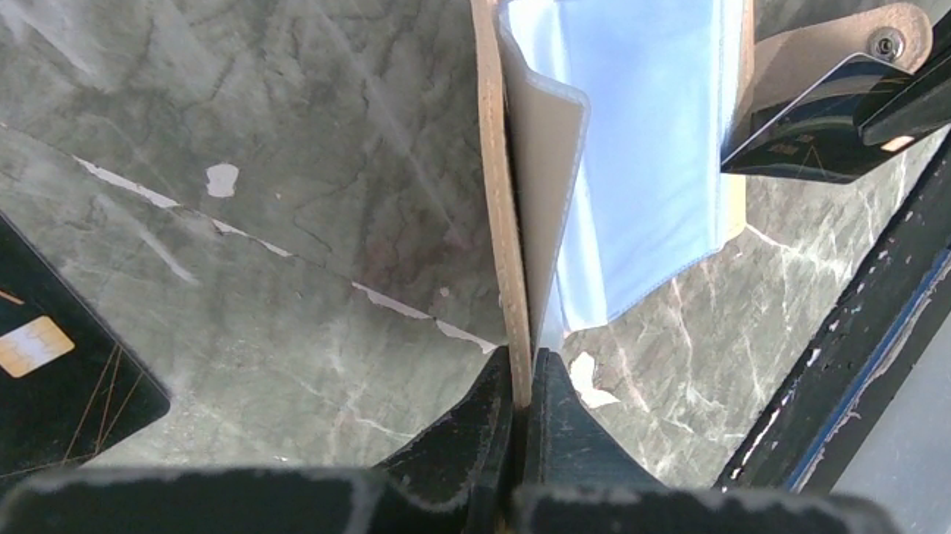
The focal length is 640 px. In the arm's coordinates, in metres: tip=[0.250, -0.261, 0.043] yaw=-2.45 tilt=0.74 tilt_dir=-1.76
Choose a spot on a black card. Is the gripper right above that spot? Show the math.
Black card: at (49, 393)
Where the gripper would land: (464, 305)
Gap right in the image ≈ -0.091 m
Gap up in the image ≈ 0.008 m (as if seen from straight overhead; perspective puts the point's pixel below the landing spot)
Image right, in the arm's axes = (cos(yaw), sin(yaw)) = (cos(-2.45), sin(-2.45)) = (-0.770, -0.638)
Image up, in the arm's axes = (-sin(yaw), cos(yaw)) = (0.638, -0.770)
Move = gap right * image right + gap up * image up = -0.091 * (-0.770, -0.638) + 0.008 * (0.638, -0.770) = (0.075, 0.052) m
Goal = tip + move = (0.250, -0.261) + (0.075, 0.052) = (0.325, -0.209) m
Length of the move = sqrt(0.075^2 + 0.052^2) = 0.091 m
Lined up (within 0.02 m)? 0.091 >= 0.02, so no
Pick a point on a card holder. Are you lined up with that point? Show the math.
Card holder: at (622, 41)
Where the gripper would land: (464, 305)
Gap right in the image ≈ 0.043 m
Gap up in the image ≈ 0.068 m
Image right, in the arm's axes = (cos(yaw), sin(yaw)) = (cos(-2.45), sin(-2.45)) = (-0.770, -0.638)
Image up, in the arm's axes = (-sin(yaw), cos(yaw)) = (0.638, -0.770)
Move = gap right * image right + gap up * image up = 0.043 * (-0.770, -0.638) + 0.068 * (0.638, -0.770) = (0.010, -0.080) m
Goal = tip + move = (0.250, -0.261) + (0.010, -0.080) = (0.260, -0.341) m
Length of the move = sqrt(0.010^2 + (-0.080)^2) = 0.081 m
Lined up (within 0.02 m)? 0.081 >= 0.02, so no
